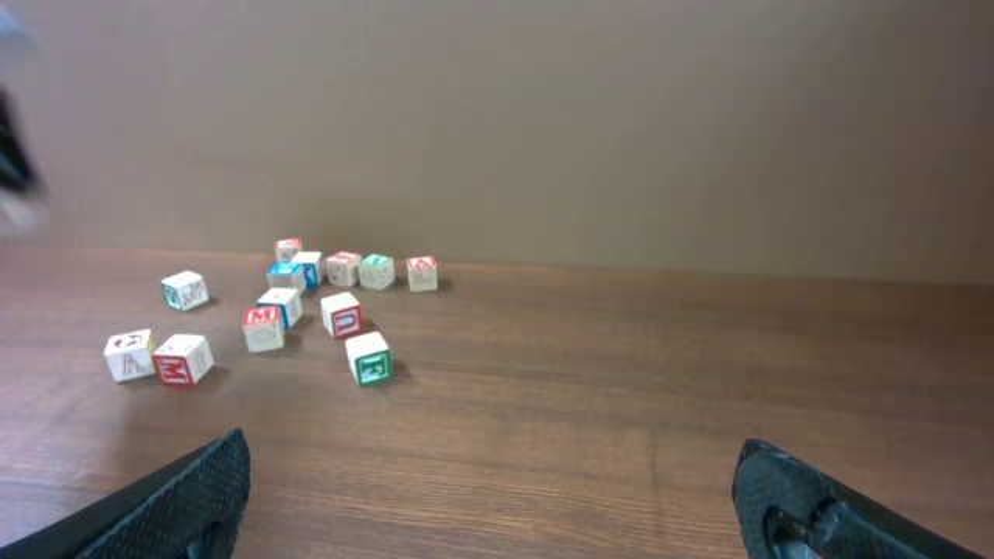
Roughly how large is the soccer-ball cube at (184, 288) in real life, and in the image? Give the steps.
Physical size ≈ 3.9 cm
Edges: (179, 273), (191, 308)
Apparent size = √((191 − 179)² + (308 − 273)²) = 37 px
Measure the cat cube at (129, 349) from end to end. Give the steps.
Physical size ≈ 3.8 cm
Edges: (126, 334), (135, 378)
Apparent size = √((135 − 126)² + (378 − 334)²) = 45 px
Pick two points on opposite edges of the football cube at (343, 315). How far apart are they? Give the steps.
Physical size ≈ 3.6 cm
Edges: (323, 320), (361, 311)
Apparent size = √((361 − 323)² + (320 − 311)²) = 39 px
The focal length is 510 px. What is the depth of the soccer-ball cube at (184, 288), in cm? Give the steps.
Depth = focal length × physical size ÷ apparent size = 510 × 3.9 ÷ 37 = 53.8 cm
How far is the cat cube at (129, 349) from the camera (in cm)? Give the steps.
Depth = focal length × physical size ÷ apparent size = 510 × 3.8 ÷ 45 = 43.1 cm
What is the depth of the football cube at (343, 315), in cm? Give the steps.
Depth = focal length × physical size ÷ apparent size = 510 × 3.6 ÷ 39 = 47.1 cm
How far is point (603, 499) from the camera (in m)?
0.312
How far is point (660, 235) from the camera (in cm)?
60.2
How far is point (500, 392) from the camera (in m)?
0.407
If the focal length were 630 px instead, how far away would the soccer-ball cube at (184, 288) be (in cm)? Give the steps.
Depth = focal length × physical size ÷ apparent size = 630 × 3.9 ÷ 37 = 66.4 cm
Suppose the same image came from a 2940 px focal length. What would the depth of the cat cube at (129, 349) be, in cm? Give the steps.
Depth = focal length × physical size ÷ apparent size = 2940 × 3.8 ÷ 45 = 248.3 cm
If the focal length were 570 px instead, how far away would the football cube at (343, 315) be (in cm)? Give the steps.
Depth = focal length × physical size ÷ apparent size = 570 × 3.6 ÷ 39 = 52.6 cm
